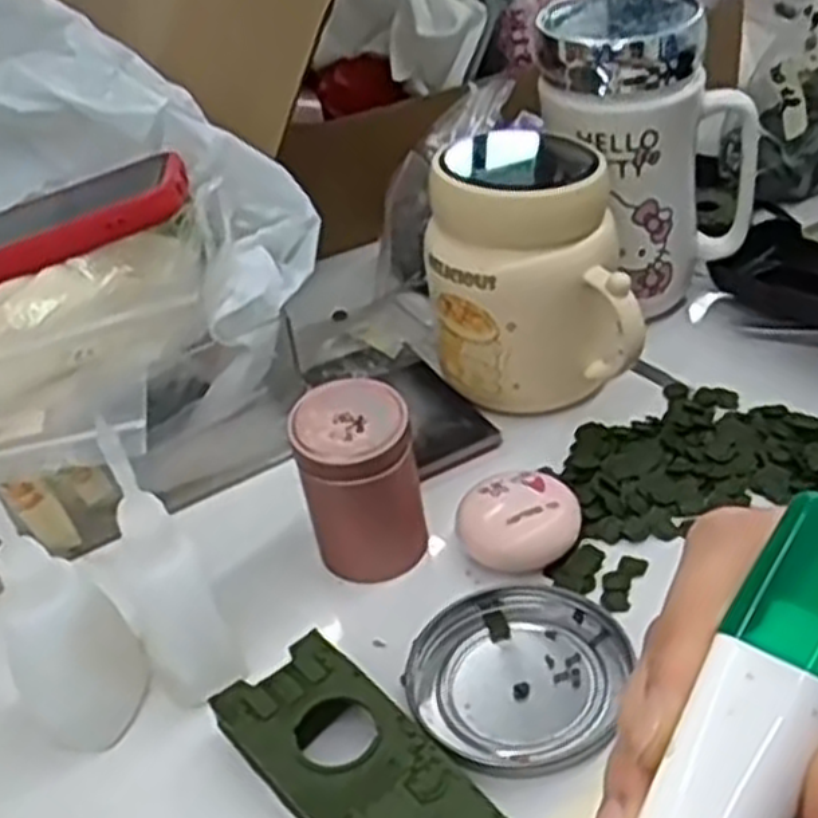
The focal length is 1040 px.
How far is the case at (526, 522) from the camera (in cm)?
41.4
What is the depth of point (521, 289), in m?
0.423
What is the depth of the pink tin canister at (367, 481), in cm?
40.4
